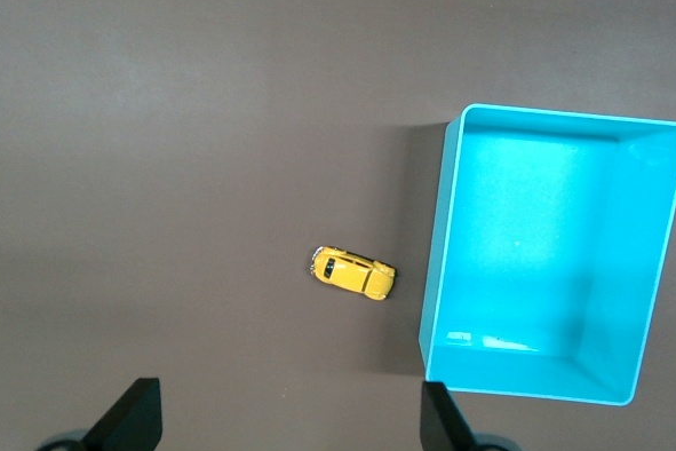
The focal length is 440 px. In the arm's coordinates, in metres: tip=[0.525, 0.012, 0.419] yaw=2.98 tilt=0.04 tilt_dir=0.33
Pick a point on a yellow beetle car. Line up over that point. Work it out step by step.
Yellow beetle car: at (338, 267)
Where the gripper would land: (324, 230)
Gap right in the picture ≈ 0.017 m
Gap up in the picture ≈ -0.043 m
Picture right, in the arm's axes = (cos(yaw), sin(yaw)) = (cos(2.98), sin(2.98)) = (-0.987, 0.161)
Picture up, in the arm's axes = (-sin(yaw), cos(yaw)) = (-0.161, -0.987)
Move = gap right · picture right + gap up · picture up = 0.017 · (-0.987, 0.161) + (-0.043) · (-0.161, -0.987) = (-0.010, 0.045) m
New position = tip + move = (0.525, 0.012) + (-0.010, 0.045) = (0.515, 0.057) m
Length of the move = √((-0.010)² + 0.045²) = 0.046 m
Lined up before moving (within 0.02 m)? 0.046 ≥ 0.02, so no
